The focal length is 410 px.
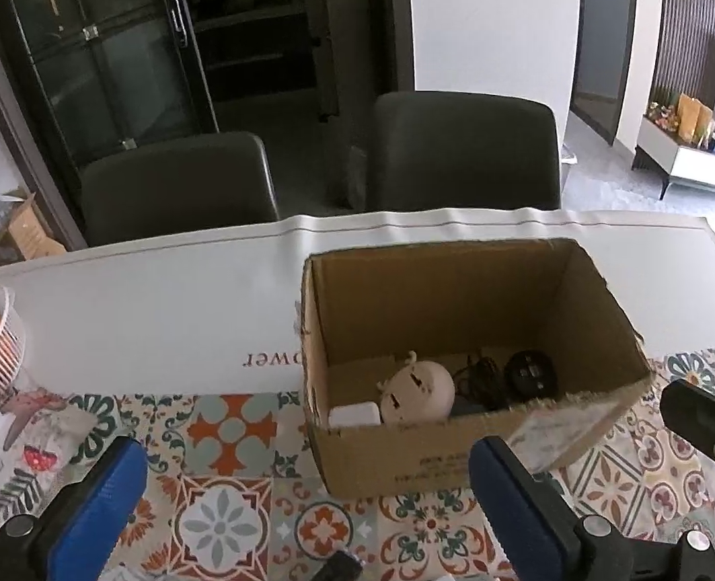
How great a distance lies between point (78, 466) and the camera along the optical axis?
1.126 ft

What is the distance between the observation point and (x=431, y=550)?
29.4cm

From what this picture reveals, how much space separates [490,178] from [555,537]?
76.7 centimetres

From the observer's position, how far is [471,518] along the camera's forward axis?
0.312 metres

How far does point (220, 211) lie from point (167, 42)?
1.015m

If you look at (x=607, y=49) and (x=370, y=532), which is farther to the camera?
(x=607, y=49)

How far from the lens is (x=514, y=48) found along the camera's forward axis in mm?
1165

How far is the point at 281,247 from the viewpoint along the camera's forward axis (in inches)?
22.71

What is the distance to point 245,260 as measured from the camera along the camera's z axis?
0.563 metres

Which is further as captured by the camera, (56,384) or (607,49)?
(607,49)

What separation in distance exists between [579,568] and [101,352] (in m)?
0.546

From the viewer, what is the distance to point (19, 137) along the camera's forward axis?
118.6 centimetres

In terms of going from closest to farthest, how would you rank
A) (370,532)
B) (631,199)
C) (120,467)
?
(120,467), (370,532), (631,199)

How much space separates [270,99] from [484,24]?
7.881 ft

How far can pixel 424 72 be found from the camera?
4.034 ft

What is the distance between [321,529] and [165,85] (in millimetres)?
1541

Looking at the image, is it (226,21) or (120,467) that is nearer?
(120,467)

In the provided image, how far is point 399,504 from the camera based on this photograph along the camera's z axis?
0.325m

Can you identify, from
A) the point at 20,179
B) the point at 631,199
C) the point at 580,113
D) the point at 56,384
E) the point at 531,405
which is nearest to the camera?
the point at 531,405

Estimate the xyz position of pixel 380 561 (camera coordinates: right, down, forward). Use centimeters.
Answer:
(2.5, 22.2, 28.9)

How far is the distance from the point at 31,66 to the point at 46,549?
5.964 feet

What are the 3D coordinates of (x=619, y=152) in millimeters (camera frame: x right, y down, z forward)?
(1916, -1021, 2448)

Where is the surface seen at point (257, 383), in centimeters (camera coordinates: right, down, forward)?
(-10.5, 9.8, 41.9)
